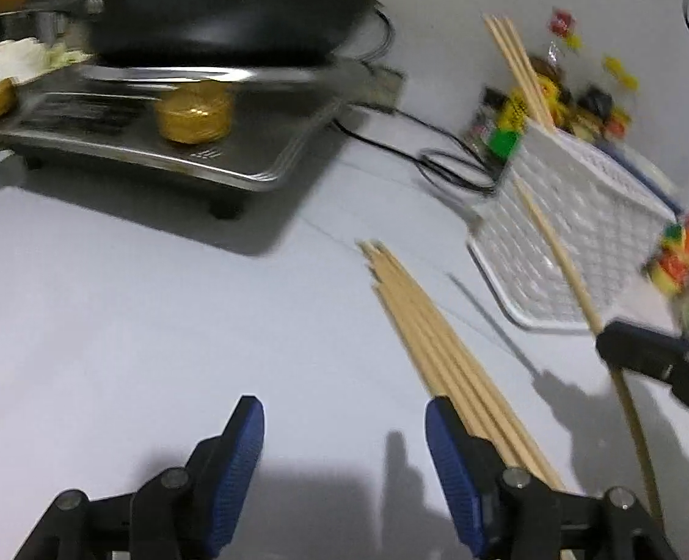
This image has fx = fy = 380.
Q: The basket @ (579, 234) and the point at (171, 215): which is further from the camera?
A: The point at (171, 215)
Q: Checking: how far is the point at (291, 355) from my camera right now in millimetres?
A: ~178 mm
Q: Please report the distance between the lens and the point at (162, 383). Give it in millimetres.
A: ~149 mm
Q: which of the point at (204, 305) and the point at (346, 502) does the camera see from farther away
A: The point at (204, 305)
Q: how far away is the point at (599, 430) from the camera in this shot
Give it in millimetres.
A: ~180 mm
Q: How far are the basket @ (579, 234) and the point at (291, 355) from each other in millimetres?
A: ~174 mm
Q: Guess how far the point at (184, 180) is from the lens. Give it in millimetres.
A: ~191 mm
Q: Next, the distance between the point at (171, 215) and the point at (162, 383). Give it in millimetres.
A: ~137 mm
